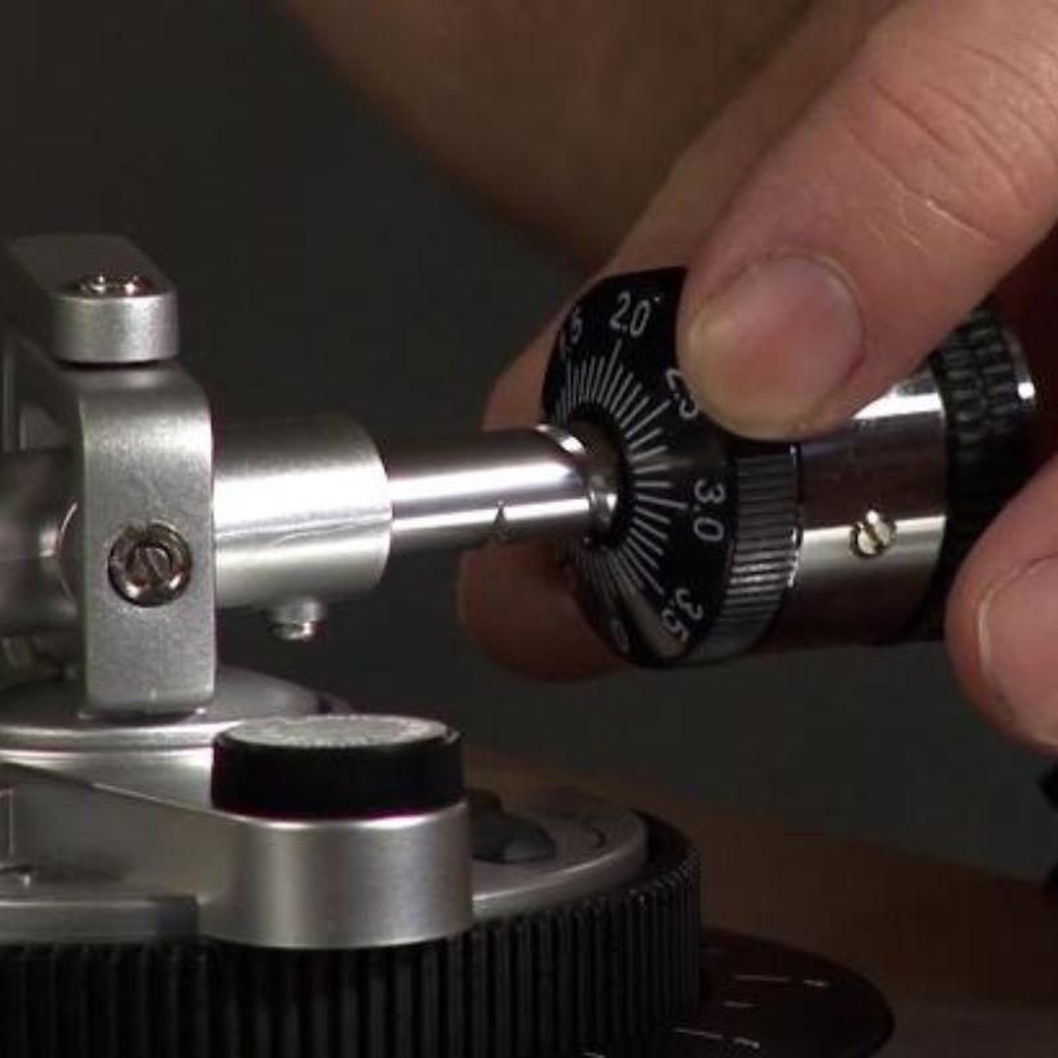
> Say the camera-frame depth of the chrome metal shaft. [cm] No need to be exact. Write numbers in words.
Thirty-eight centimetres
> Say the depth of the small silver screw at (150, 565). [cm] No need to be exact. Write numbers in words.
Thirty-seven centimetres
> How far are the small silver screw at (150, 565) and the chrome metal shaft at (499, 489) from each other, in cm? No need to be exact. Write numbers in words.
Three centimetres
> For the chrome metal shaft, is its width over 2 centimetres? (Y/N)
N
